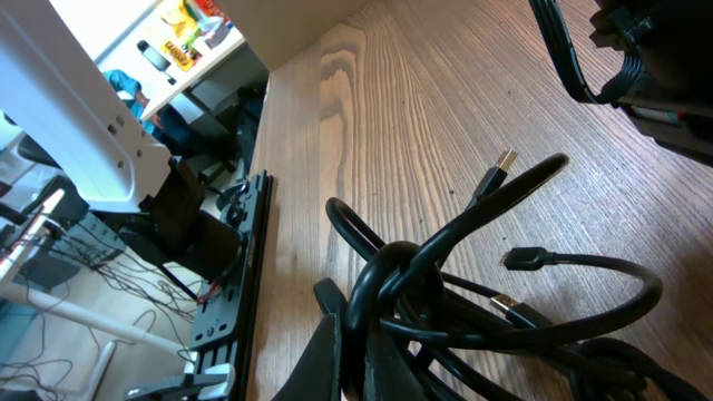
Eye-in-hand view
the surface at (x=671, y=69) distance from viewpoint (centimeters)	13
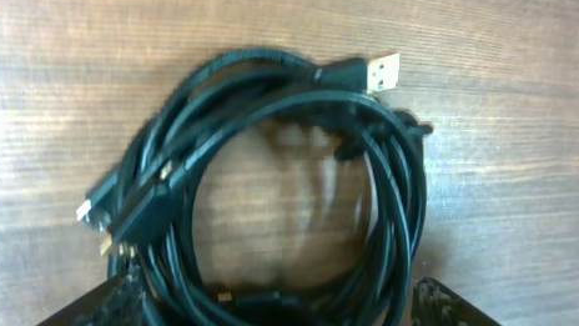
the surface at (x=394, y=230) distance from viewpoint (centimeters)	17
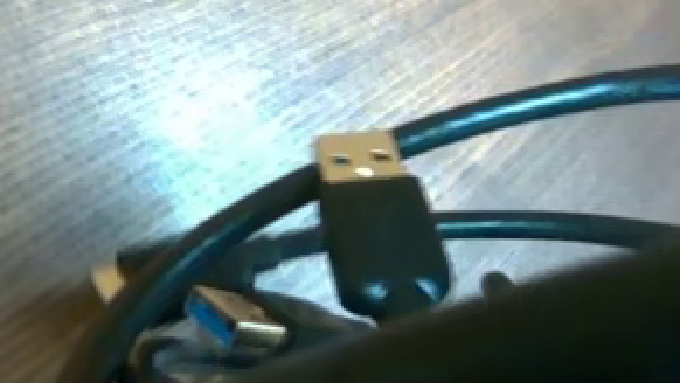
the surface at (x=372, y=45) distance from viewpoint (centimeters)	22
